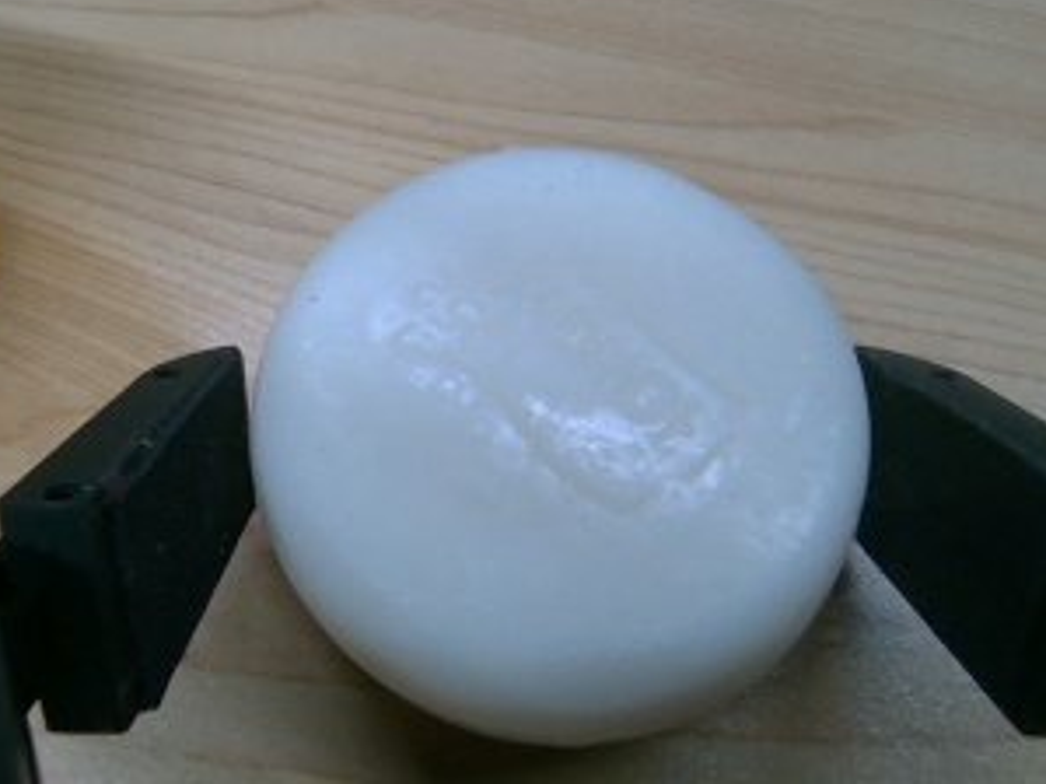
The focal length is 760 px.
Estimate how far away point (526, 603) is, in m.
0.060
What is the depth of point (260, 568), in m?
0.105
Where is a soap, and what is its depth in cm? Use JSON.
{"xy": [564, 432], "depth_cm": 6.6}
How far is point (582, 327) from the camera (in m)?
0.070
